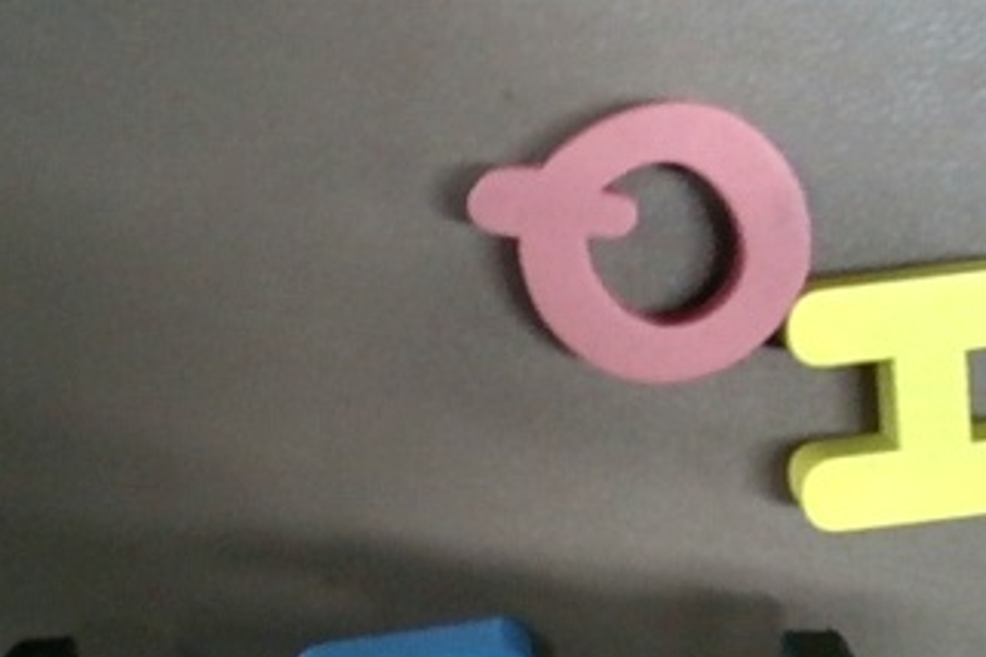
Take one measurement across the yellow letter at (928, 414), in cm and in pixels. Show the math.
Physical span ≈ 3.0 cm
Opposite edges: (921, 267), (934, 519)
Span in the image = sqrt((934 - 921)^2 + (519 - 267)^2) = 252 px
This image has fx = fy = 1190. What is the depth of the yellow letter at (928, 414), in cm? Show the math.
Depth = focal length * physical span / span in the image = 1190 * 3.0 / 252 = 14.2 cm
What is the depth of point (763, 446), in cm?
14.7
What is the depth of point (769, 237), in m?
0.14
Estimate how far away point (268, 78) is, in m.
0.14
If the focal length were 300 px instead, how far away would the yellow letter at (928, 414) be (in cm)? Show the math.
Depth = focal length * physical span / span in the image = 300 * 3.0 / 252 = 3.6 cm
